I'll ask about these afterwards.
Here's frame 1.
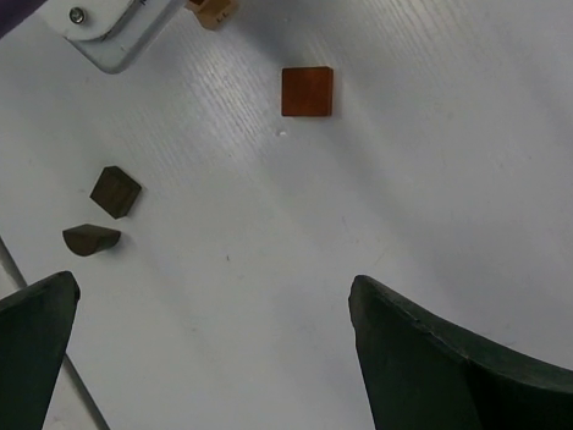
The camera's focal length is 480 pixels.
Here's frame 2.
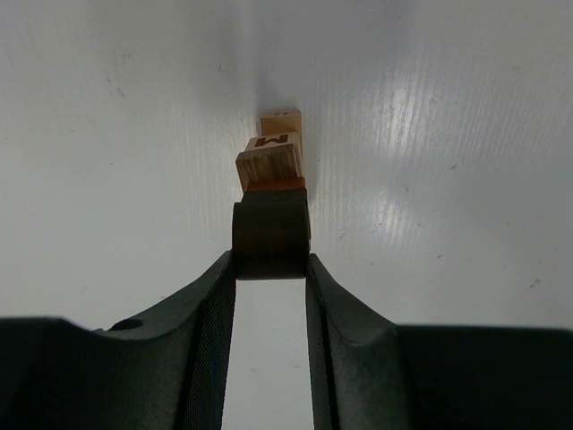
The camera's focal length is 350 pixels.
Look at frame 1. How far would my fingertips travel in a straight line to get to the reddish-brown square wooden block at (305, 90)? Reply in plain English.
Close to 18.8 cm.

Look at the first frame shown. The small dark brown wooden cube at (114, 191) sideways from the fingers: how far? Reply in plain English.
Maybe 8.3 cm left.

